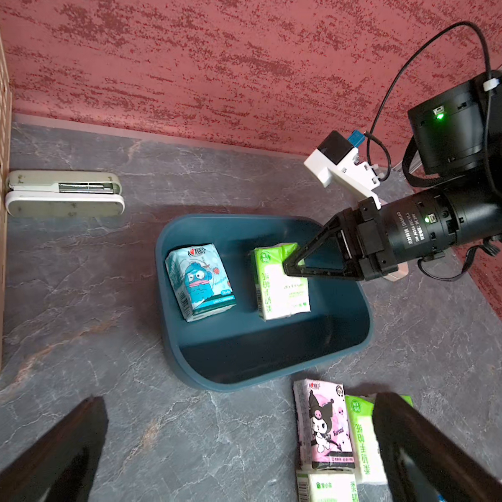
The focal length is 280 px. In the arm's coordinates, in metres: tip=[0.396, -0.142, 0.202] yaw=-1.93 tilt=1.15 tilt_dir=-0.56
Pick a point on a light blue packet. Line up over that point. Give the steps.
Light blue packet: at (201, 281)
Going straight down, the gripper lands at: (145, 446)
Gap right in the picture ≈ 0.023 m
Gap up in the picture ≈ 0.133 m
Picture right, in the arm's axes = (cos(yaw), sin(yaw)) = (cos(-1.93), sin(-1.93)) = (-0.352, -0.936)
Picture up, in the arm's axes = (-sin(yaw), cos(yaw)) = (0.936, -0.352)
Move = gap right × picture right + gap up × picture up = 0.023 × (-0.352, -0.936) + 0.133 × (0.936, -0.352) = (0.116, -0.068) m
Goal = tip + move = (0.396, -0.142) + (0.116, -0.068) = (0.512, -0.210) m
Distance to move = √(0.116² + (-0.068)²) = 0.134 m
Lined up to begin with (within 0.02 m)? 0.134 ≥ 0.02, so no
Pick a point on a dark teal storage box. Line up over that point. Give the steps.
Dark teal storage box: at (259, 377)
Going straight down, the gripper lands at: (145, 446)
Gap right in the picture ≈ 0.072 m
Gap up in the picture ≈ 0.043 m
Picture right, in the arm's axes = (cos(yaw), sin(yaw)) = (cos(-1.93), sin(-1.93)) = (-0.352, -0.936)
Picture up, in the arm's axes = (-sin(yaw), cos(yaw)) = (0.936, -0.352)
Move = gap right × picture right + gap up × picture up = 0.072 × (-0.352, -0.936) + 0.043 × (0.936, -0.352) = (0.015, -0.083) m
Goal = tip + move = (0.396, -0.142) + (0.015, -0.083) = (0.411, -0.225) m
Distance to move = √(0.015² + (-0.083)²) = 0.084 m
Lined up to begin with (within 0.02 m)? 0.084 ≥ 0.02, so no
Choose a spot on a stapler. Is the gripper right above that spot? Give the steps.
Stapler: at (65, 193)
Going straight down, the gripper lands at: (145, 446)
Gap right in the picture ≈ -0.125 m
Gap up in the picture ≈ 0.198 m
Picture right, in the arm's axes = (cos(yaw), sin(yaw)) = (cos(-1.93), sin(-1.93)) = (-0.352, -0.936)
Picture up, in the arm's axes = (-sin(yaw), cos(yaw)) = (0.936, -0.352)
Move = gap right × picture right + gap up × picture up = -0.125 × (-0.352, -0.936) + 0.198 × (0.936, -0.352) = (0.229, 0.047) m
Goal = tip + move = (0.396, -0.142) + (0.229, 0.047) = (0.625, -0.095) m
Distance to move = √(0.229² + 0.047²) = 0.234 m
Lined up (within 0.02 m)? 0.234 ≥ 0.02, so no
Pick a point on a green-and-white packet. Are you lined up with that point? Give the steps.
Green-and-white packet: at (278, 295)
Going straight down, the gripper lands at: (145, 446)
Gap right in the picture ≈ 0.108 m
Gap up in the picture ≈ 0.130 m
Picture right, in the arm's axes = (cos(yaw), sin(yaw)) = (cos(-1.93), sin(-1.93)) = (-0.352, -0.936)
Picture up, in the arm's axes = (-sin(yaw), cos(yaw)) = (0.936, -0.352)
Move = gap right × picture right + gap up × picture up = 0.108 × (-0.352, -0.936) + 0.130 × (0.936, -0.352) = (0.084, -0.147) m
Goal = tip + move = (0.396, -0.142) + (0.084, -0.147) = (0.480, -0.289) m
Distance to move = √(0.084² + (-0.147)²) = 0.169 m
Lined up (within 0.02 m)? 0.169 ≥ 0.02, so no
